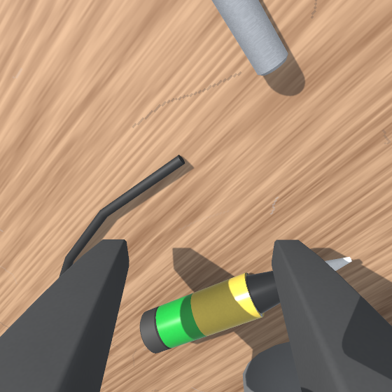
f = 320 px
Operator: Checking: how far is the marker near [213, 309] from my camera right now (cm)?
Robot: The marker near [213, 309] appears at a camera distance of 12.6 cm.
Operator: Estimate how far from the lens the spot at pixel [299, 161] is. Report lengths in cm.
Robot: Relative to the camera, the spot at pixel [299, 161] sits at a depth of 11.0 cm.
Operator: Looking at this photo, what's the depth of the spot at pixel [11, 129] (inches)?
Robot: Along the camera's viewing axis, the spot at pixel [11, 129] is 4.2 in out.
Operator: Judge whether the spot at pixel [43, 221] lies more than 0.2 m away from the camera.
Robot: nope
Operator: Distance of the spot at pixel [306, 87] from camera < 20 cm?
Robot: yep
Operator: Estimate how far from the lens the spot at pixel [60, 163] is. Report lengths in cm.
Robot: From where the picture was taken, the spot at pixel [60, 163] is about 11.2 cm away.
